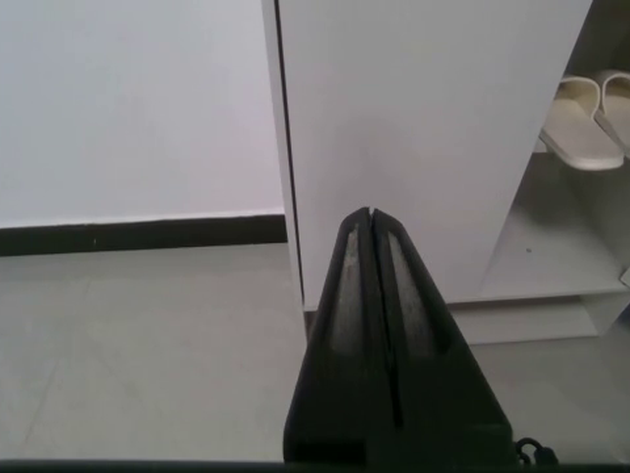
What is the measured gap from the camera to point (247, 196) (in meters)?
0.71

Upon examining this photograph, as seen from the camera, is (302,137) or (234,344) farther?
(234,344)

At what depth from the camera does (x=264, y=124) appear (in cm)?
61.9

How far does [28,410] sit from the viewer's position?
1.965 feet

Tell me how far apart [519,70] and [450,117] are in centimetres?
6.1

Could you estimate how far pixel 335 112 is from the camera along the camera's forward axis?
1.121 feet

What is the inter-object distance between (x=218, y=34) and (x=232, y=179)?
0.22m

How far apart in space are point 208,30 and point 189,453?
0.53 m

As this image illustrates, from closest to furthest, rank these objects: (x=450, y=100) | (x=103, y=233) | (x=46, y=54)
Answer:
(x=450, y=100), (x=46, y=54), (x=103, y=233)

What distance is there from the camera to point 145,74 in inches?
22.35

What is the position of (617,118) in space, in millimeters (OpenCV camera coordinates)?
(337, -131, 457)

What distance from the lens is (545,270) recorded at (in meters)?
0.56

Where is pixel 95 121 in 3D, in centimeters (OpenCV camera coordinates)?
(-30.9, -16.2, 61.1)

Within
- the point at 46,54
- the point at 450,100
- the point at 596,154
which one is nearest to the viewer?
the point at 450,100

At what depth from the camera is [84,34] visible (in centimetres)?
53.2

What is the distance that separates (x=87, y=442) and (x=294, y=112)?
1.710 ft

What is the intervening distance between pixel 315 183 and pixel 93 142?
412 millimetres

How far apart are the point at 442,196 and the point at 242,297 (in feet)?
1.33

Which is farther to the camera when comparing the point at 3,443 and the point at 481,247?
the point at 3,443

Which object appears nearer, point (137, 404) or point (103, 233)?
point (137, 404)

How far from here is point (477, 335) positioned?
25.28 inches

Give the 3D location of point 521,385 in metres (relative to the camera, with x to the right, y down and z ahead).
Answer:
(0.302, 0.218, 0.604)

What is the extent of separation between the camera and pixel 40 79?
0.57 metres
